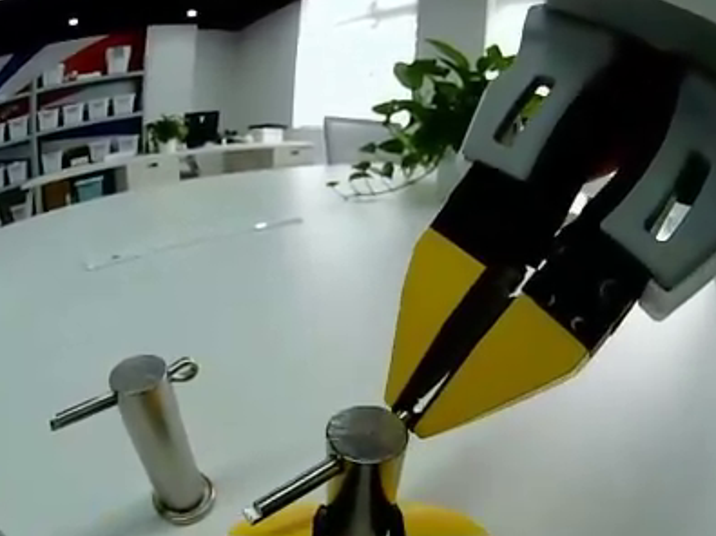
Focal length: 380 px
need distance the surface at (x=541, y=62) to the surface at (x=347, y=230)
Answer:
about 40.9 cm
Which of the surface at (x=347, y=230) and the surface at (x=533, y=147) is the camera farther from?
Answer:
the surface at (x=347, y=230)
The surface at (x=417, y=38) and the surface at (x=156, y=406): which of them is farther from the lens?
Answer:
the surface at (x=417, y=38)
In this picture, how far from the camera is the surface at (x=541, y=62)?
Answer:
about 8.8 cm
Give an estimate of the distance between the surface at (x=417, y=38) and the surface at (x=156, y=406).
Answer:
about 331.3 cm
